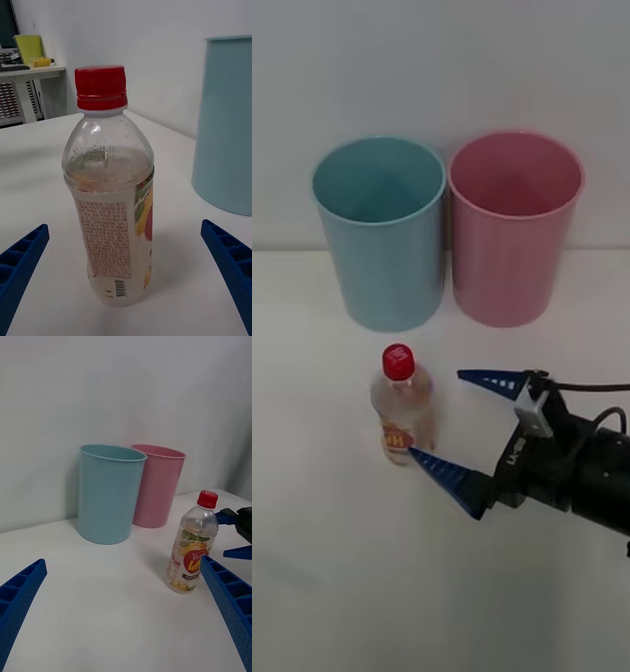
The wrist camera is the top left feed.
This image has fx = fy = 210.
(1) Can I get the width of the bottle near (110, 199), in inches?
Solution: 2.3 in
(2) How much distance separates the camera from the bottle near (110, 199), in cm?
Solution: 13.2 cm
